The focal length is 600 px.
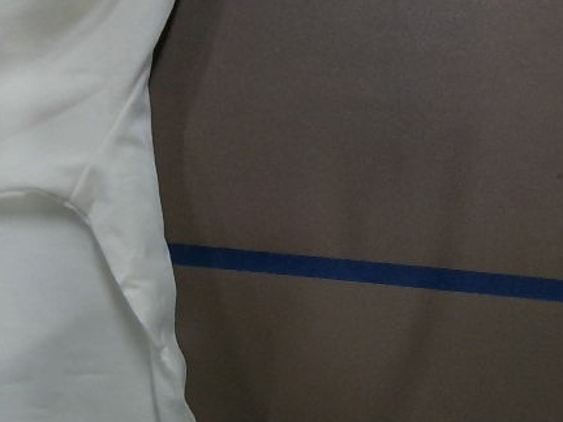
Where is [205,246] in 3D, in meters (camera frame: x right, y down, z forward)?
(-0.036, 0.017, 0.282)

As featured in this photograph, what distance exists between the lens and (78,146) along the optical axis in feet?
0.91

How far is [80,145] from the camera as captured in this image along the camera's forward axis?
0.28m

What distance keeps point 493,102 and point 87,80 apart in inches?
7.35

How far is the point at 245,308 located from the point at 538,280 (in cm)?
13.4

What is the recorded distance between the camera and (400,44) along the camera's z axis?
0.28 metres

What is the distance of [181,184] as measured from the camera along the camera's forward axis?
0.28 metres

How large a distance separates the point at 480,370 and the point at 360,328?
0.189 ft

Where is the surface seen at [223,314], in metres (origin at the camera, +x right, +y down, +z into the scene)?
(-0.027, 0.049, 0.281)

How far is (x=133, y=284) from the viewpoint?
260 mm

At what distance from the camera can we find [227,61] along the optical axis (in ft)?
0.93

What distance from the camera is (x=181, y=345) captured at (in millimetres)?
282

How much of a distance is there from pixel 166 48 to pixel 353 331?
0.16m

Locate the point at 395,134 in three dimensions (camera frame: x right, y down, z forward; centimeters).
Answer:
(5.2, -3.5, 27.8)

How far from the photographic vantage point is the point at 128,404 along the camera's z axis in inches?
10.92

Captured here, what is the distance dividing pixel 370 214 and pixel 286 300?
56mm

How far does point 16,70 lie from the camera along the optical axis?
0.941ft

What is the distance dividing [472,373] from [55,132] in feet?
0.73
